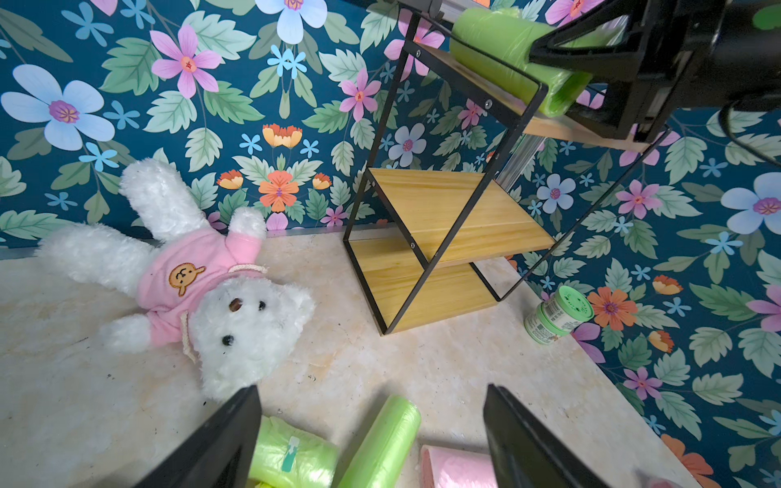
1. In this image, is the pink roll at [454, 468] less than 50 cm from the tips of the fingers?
yes
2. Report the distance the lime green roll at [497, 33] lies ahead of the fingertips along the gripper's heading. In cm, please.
approximately 25.0 cm
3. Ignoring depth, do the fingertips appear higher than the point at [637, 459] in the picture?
yes
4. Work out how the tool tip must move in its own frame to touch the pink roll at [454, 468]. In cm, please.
9.0 cm to the right, then 27.4 cm down, then 11.2 cm forward
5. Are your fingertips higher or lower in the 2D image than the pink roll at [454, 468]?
higher
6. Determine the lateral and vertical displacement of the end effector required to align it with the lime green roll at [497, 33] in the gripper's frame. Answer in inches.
4.4 in to the right, then 5.5 in up
